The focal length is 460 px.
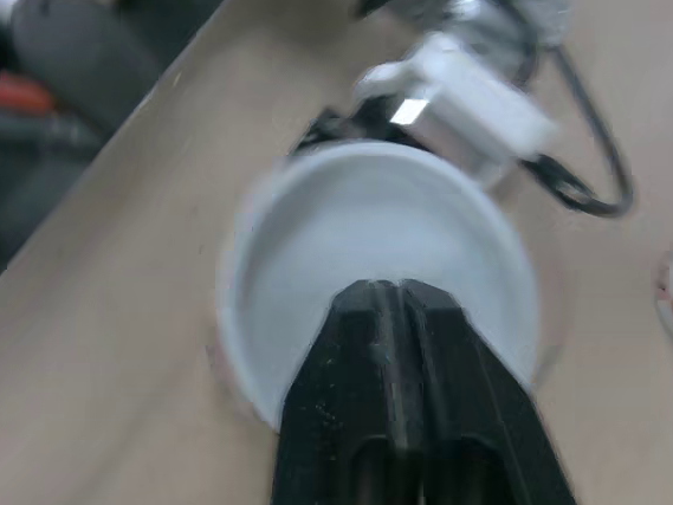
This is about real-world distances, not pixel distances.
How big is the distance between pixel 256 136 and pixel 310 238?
145mm

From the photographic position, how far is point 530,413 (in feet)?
0.20

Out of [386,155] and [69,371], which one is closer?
[386,155]

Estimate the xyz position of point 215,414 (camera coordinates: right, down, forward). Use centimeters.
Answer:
(-5.3, 7.1, 20.5)

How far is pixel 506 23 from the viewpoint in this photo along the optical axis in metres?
0.19

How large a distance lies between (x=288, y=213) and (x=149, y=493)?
0.520ft

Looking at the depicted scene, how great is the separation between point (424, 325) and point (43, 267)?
192 mm

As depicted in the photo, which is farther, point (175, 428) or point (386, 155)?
point (175, 428)

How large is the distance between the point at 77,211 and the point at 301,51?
5.35 inches

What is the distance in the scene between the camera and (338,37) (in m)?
0.25

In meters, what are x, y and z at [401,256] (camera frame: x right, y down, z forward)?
(0.015, 0.001, 0.105)

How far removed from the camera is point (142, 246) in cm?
21.2

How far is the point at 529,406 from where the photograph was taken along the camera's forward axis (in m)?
0.06

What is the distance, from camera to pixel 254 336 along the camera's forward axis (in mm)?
94

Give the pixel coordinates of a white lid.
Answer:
(379, 274)

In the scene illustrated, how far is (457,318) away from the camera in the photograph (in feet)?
0.24

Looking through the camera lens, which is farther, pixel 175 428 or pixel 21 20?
pixel 21 20

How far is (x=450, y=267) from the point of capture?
0.348ft
